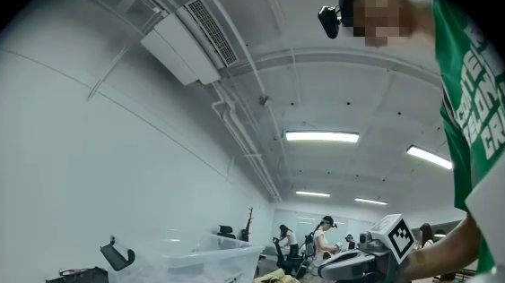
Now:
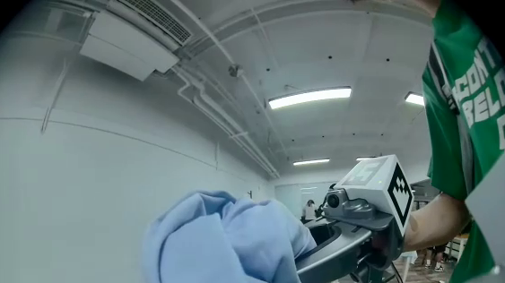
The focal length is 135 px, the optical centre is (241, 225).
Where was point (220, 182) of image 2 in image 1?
[227, 194]
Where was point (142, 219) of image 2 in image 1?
[151, 206]
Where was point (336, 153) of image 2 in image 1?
[337, 190]
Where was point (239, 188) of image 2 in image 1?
[243, 203]
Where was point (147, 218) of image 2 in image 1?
[156, 206]
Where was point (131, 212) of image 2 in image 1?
[144, 197]
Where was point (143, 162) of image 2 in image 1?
[167, 157]
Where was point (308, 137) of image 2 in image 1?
[314, 171]
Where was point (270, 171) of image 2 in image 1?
[273, 194]
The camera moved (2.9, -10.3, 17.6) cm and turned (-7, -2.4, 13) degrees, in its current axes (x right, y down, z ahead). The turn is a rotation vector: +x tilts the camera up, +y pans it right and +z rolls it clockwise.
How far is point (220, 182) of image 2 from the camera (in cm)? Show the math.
Match in image 1: (227, 194)
Lens distortion: small
Without the rotation = (227, 194) rotated by (7, 2.4, -13) degrees = (224, 180)
Disparity in x = 224 - 220 = 4 px, too small to triangulate
Depth ≈ 267.1 cm
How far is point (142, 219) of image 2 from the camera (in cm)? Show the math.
Match in image 1: (151, 206)
Lens distortion: too large to triangulate
Depth ≈ 131.9 cm
